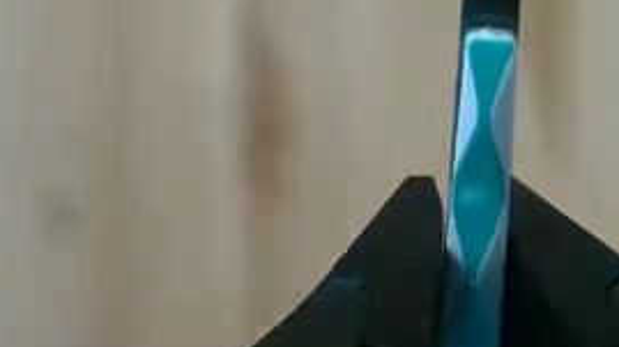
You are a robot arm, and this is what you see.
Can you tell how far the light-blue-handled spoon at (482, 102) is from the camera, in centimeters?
Looks like 7.7 centimeters.
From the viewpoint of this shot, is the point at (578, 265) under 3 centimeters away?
No.
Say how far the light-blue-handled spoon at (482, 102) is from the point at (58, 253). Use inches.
It comes to 6.6 inches.
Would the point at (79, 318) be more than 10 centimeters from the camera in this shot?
Yes.
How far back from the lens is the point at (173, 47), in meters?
The point at (173, 47) sits about 0.231 meters away.
